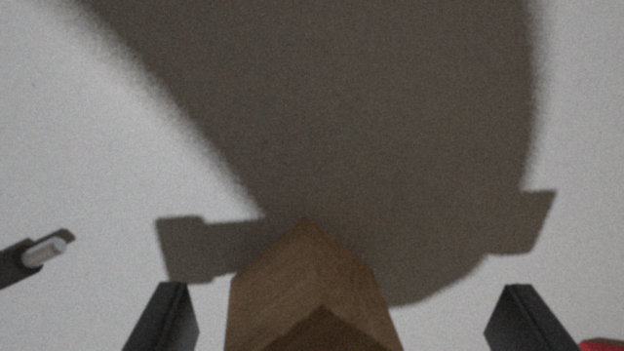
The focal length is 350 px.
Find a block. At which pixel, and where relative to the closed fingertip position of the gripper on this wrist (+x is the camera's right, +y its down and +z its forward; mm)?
(307, 298), offset (-10, -7, -12)

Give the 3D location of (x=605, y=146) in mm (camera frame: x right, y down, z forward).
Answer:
(96, -9, 113)

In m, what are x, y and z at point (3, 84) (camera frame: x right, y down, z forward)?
(-0.072, -0.021, 0.081)

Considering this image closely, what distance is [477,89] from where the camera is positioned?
0.097m

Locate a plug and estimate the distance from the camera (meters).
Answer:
(28, 260), 0.097 meters

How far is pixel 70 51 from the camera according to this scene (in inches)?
3.13

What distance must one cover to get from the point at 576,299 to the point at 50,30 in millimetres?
208

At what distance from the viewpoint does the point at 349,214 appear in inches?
4.43

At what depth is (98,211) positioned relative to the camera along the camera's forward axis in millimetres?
100

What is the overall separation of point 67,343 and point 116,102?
9.6 cm

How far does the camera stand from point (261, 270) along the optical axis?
10.8 cm

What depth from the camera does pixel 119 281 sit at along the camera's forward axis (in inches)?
4.47

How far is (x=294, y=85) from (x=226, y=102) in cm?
1.8

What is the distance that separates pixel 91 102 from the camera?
86 mm

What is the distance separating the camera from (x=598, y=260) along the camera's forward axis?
5.52 inches

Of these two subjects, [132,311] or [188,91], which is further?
[132,311]

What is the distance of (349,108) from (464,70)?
33mm

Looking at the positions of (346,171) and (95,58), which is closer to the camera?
(95,58)
